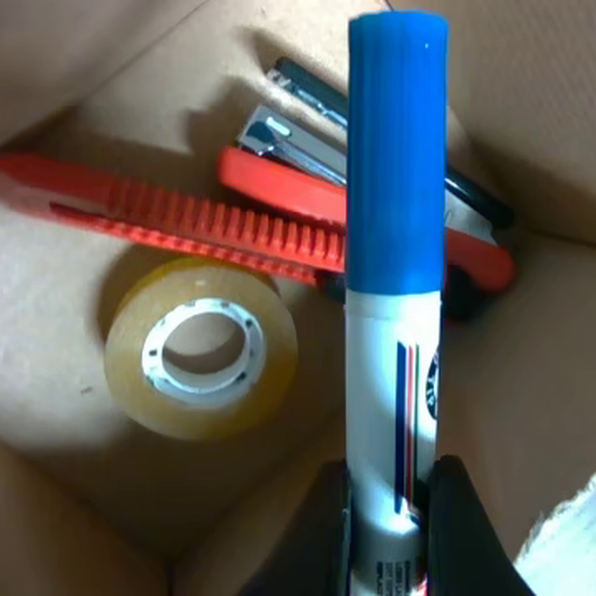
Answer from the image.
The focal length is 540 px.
Input: Suppose the image is rotated 180 degrees. Which of the red box cutter or the yellow tape roll would end up nearer the top edge?
Output: the yellow tape roll
Input: Drawing a vertical line through the yellow tape roll, how many of the red box cutter and the yellow tape roll lie strictly to its right in the picture: one or none?
Output: one
Input: Along the camera's left-right direction, which way would the yellow tape roll have to move to get farther from the red box cutter: left or right?
Output: left
